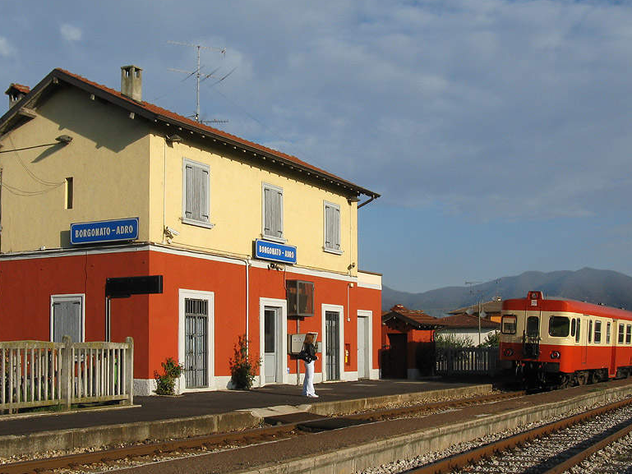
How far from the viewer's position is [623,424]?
51.5 ft

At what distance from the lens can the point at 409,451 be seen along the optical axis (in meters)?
10.3

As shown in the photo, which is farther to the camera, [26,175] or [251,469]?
[26,175]

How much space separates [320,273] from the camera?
23908 millimetres

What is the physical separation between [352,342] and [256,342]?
533 centimetres

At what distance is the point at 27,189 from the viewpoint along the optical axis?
19.8 m

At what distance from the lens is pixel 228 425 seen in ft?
42.8

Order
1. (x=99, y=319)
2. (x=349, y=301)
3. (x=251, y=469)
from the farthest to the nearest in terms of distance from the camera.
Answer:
(x=349, y=301) → (x=99, y=319) → (x=251, y=469)

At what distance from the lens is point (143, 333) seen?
17.4m

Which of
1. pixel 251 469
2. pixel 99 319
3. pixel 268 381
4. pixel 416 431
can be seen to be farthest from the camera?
pixel 268 381

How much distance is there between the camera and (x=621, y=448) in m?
12.0

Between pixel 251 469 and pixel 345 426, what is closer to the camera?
pixel 251 469

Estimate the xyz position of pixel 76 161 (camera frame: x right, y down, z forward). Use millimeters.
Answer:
(-5913, -1869, 19297)

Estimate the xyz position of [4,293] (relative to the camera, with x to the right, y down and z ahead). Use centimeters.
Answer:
(-775, 141, 1943)

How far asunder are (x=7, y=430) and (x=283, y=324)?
1172 cm

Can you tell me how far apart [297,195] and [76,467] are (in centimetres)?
1517

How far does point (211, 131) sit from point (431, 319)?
46.3ft

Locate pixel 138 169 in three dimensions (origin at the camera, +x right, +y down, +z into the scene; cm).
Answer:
(-414, -157, 1817)

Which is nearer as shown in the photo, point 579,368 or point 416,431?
point 416,431

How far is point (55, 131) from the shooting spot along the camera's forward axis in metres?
19.7

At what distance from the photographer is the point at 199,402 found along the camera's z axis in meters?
15.8

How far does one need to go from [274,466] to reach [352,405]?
8.84 m

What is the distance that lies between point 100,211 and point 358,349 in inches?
429
